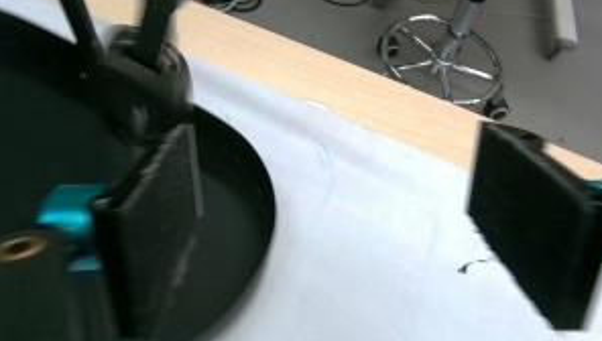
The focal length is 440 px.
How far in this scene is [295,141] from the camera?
0.297 meters

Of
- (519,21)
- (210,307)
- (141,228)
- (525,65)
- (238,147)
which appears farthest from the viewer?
(519,21)

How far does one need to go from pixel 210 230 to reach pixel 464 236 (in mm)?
156

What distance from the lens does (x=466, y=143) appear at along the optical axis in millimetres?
329

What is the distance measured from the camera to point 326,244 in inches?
10.26

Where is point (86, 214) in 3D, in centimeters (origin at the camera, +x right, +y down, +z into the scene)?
(-4.0, 0.8, 8.1)

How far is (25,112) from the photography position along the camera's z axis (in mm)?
278

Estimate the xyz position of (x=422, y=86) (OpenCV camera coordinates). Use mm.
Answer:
(329, -229, 1208)

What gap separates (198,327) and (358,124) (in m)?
0.172

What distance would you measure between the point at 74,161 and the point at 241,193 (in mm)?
102

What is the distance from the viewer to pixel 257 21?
4.285 feet

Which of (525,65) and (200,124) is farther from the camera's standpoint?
(525,65)

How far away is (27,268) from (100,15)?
33.8 centimetres

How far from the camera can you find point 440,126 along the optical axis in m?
0.336

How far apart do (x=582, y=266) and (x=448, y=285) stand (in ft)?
0.619

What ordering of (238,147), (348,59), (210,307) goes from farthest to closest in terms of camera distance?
(348,59) → (238,147) → (210,307)

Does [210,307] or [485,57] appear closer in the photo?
[210,307]

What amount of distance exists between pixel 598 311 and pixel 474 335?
0.084 metres

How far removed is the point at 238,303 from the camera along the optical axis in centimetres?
20.9

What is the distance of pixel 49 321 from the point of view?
5.7 centimetres

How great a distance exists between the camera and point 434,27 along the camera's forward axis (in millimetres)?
1361

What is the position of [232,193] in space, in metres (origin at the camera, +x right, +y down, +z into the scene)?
(-0.041, 0.014, 0.265)
